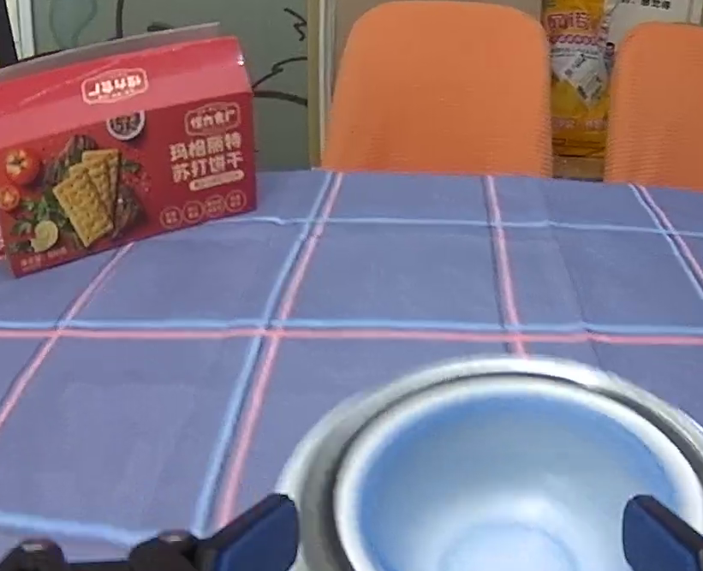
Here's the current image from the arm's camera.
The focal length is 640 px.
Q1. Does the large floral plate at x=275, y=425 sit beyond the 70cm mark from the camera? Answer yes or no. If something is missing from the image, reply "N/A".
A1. N/A

Q2. Check whether the camera can see a red cracker box. Answer yes or no.
A2. Yes.

